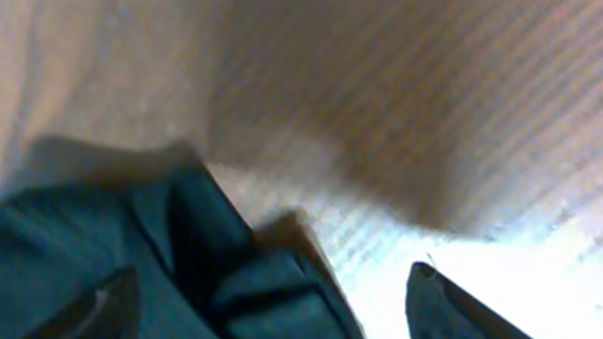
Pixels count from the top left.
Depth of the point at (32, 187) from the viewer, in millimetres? 147 millimetres
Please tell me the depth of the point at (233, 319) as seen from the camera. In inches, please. 4.9 inches
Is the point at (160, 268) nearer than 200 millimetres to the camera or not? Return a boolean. true
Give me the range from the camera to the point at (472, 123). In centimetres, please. 10.8 centimetres
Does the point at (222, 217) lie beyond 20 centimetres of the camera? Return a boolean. false
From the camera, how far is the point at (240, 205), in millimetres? 129 millimetres
